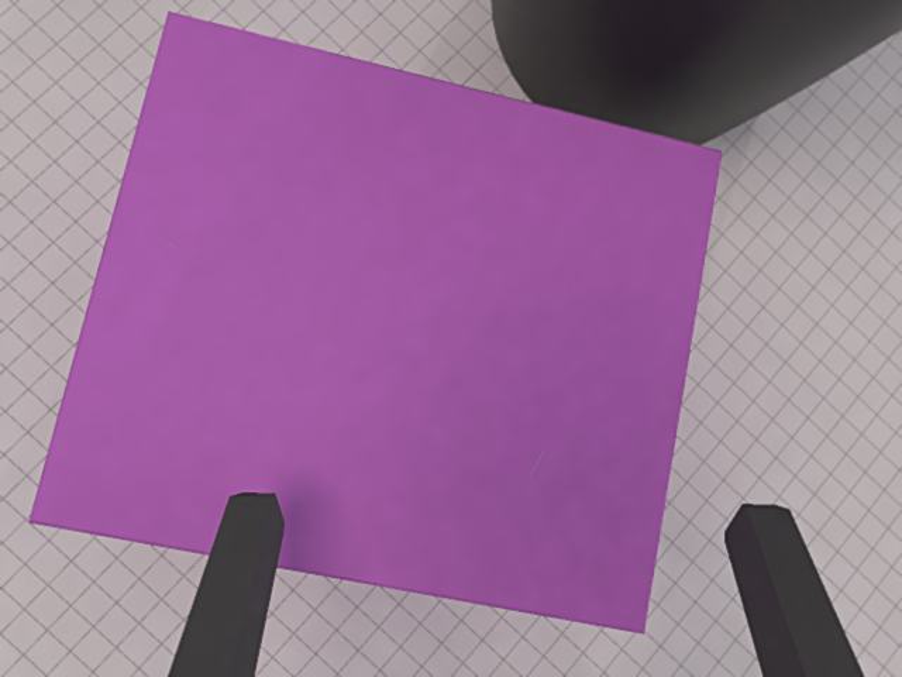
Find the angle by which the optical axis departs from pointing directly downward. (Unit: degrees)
8
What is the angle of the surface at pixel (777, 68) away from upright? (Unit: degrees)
4
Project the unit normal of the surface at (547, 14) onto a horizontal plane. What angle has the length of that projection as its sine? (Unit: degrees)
85
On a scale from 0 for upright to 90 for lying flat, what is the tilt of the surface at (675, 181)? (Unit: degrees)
90
